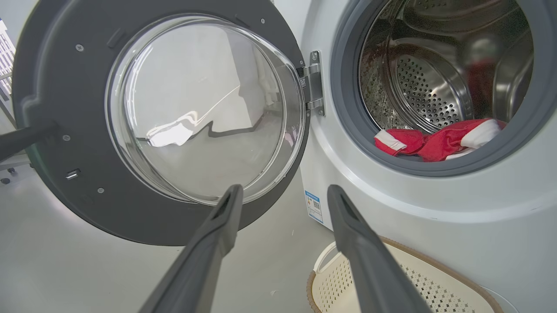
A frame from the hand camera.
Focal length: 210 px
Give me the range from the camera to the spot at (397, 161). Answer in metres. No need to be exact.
0.42 m.

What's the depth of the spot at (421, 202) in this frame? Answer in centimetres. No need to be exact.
41 cm.

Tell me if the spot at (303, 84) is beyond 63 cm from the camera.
No.

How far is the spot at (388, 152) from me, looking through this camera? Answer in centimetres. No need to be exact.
43 cm.

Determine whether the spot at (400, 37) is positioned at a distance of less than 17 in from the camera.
No.

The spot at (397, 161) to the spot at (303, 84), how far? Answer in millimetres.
255 mm.

